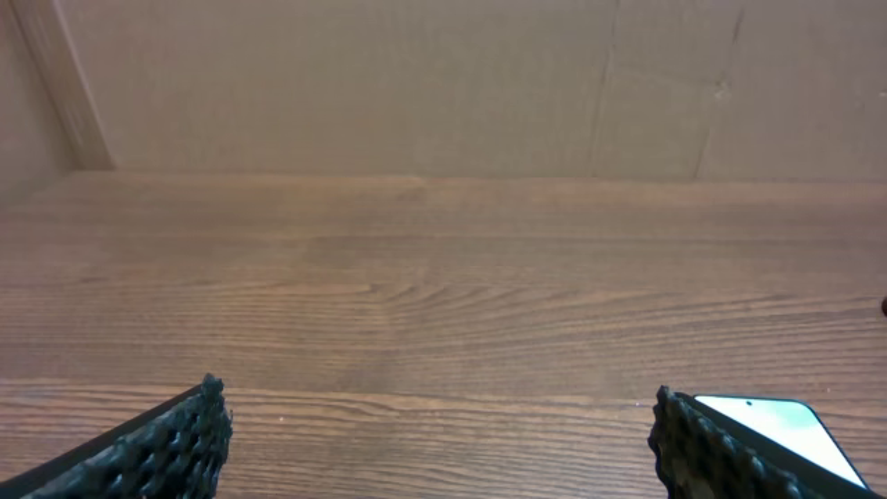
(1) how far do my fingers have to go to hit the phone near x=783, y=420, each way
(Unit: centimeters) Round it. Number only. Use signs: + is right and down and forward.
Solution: (+21, +14, +13)
